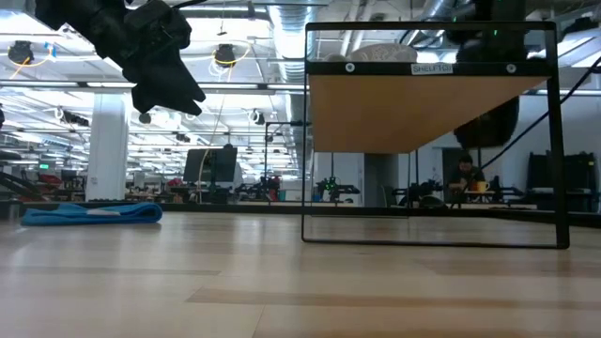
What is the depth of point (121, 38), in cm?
36.9
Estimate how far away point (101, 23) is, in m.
0.36
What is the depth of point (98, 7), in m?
0.37
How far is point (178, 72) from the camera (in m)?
0.38
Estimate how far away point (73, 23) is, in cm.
37.1
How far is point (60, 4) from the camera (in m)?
0.36
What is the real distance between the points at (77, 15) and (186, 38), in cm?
12.6
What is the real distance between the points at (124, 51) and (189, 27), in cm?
9.7
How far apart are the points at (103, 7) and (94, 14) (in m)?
0.01
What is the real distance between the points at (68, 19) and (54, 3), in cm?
2.0
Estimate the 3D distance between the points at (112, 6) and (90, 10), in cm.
2.6
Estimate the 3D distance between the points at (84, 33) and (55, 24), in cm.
5.0
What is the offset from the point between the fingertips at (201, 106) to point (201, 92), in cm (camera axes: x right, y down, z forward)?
0.6, -1.4, -1.9
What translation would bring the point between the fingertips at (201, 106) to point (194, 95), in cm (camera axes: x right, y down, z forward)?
0.0, -0.9, -2.4
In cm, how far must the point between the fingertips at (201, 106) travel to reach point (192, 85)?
3.3
